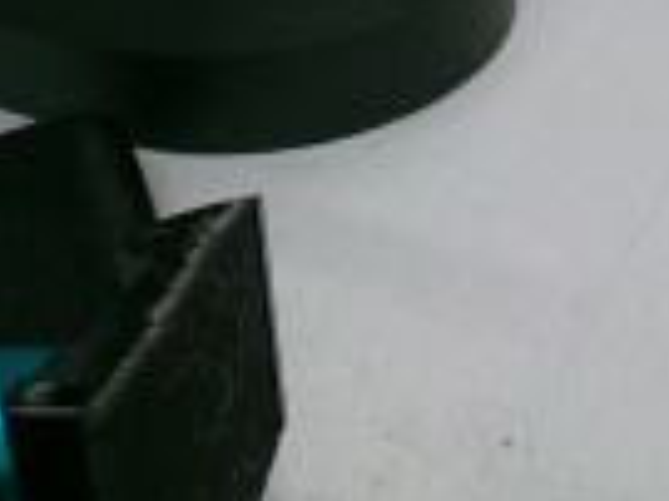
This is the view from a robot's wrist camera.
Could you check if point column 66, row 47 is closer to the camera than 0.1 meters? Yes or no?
No.
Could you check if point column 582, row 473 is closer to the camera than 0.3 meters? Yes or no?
Yes.
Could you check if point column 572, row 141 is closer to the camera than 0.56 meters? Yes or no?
Yes.
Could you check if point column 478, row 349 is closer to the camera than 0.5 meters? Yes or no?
Yes.
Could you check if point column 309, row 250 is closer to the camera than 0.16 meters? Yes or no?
No.
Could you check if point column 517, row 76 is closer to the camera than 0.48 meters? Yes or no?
Yes.
